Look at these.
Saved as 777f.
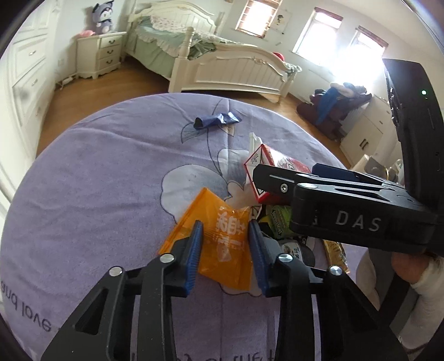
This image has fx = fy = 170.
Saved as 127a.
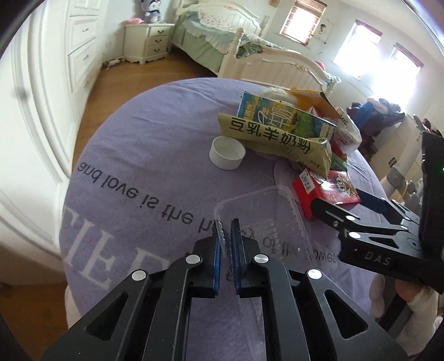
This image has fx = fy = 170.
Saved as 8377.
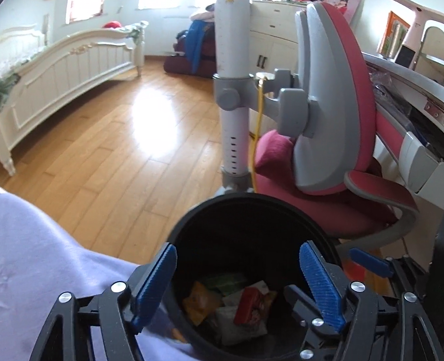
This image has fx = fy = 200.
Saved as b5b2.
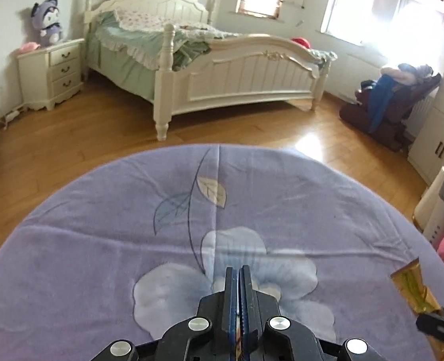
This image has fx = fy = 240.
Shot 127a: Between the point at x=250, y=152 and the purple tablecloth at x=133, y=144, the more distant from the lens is the point at x=250, y=152.
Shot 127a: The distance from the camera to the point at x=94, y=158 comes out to 12.6 cm.
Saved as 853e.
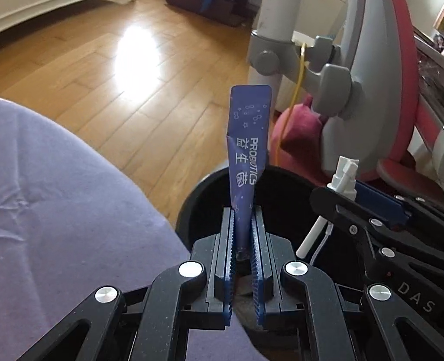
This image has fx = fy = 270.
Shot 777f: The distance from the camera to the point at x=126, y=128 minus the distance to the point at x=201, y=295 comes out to 6.6 cm.
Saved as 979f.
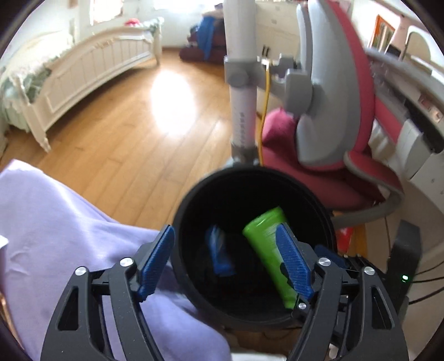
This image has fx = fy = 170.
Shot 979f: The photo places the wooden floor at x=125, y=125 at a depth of 97.8 cm.
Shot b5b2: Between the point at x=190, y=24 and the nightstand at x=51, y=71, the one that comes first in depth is the nightstand at x=51, y=71.
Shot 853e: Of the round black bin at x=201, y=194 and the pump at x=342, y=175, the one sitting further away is the round black bin.
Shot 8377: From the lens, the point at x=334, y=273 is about 7.5 cm away.
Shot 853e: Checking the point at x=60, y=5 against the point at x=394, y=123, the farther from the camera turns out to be the point at x=60, y=5.
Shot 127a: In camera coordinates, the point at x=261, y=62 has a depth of 123.3 cm.
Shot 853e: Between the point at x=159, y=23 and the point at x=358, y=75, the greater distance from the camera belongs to the point at x=159, y=23.
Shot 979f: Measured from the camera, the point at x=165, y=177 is 78.9 cm away.
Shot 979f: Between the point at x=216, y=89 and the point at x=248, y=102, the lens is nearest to the point at x=248, y=102.
